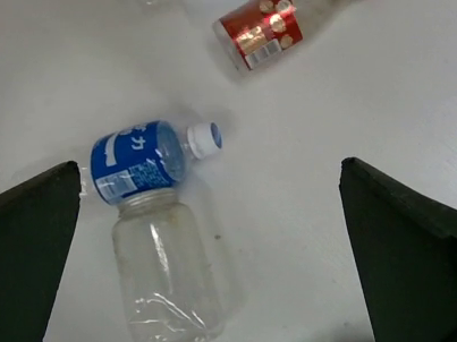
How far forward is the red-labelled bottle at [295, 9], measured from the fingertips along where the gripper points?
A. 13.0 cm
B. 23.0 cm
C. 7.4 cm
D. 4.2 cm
B

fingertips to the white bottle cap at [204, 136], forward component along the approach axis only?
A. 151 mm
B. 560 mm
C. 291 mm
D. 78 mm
A

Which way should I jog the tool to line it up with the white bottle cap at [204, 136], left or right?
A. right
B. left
B

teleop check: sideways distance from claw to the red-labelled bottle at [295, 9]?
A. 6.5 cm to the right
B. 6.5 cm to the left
A

